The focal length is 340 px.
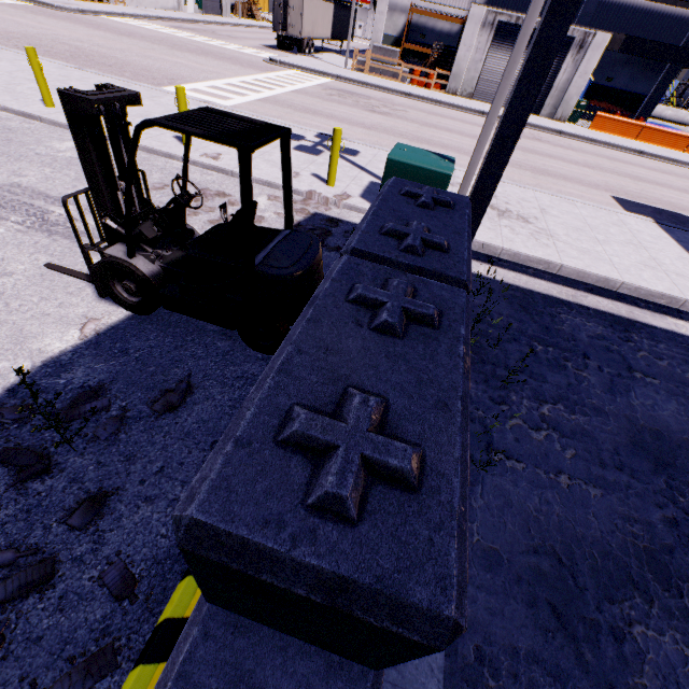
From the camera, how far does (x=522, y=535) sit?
3850 mm

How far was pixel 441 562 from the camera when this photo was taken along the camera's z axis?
1.11 m

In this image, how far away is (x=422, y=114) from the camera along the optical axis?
62.6ft

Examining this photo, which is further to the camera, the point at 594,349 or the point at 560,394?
the point at 594,349

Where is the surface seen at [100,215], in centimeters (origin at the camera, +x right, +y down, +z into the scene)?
(-271, -143, 383)

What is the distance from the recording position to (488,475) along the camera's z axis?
4277 millimetres

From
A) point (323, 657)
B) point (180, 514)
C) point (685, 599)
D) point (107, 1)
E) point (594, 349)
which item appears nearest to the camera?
point (180, 514)

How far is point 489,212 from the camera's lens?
8.67m

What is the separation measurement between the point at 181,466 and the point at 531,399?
4788 mm

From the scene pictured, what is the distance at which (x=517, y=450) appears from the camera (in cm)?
458

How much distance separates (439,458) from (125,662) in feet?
7.96

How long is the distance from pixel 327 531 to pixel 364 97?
24114mm

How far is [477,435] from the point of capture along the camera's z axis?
4.64m

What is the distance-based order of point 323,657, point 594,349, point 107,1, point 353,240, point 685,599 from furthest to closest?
point 107,1 → point 594,349 → point 685,599 → point 353,240 → point 323,657

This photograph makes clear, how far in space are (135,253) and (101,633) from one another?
3376 mm

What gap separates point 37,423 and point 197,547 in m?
3.08

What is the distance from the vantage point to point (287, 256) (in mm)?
3617

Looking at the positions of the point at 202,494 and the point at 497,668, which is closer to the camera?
the point at 202,494

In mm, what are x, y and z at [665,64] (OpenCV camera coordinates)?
(25463, -22221, 27297)

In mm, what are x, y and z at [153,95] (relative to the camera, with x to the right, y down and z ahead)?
(-6344, -8274, 11438)

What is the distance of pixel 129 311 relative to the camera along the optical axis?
4293 millimetres

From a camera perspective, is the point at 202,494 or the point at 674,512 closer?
the point at 202,494

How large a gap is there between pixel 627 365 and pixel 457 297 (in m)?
5.73
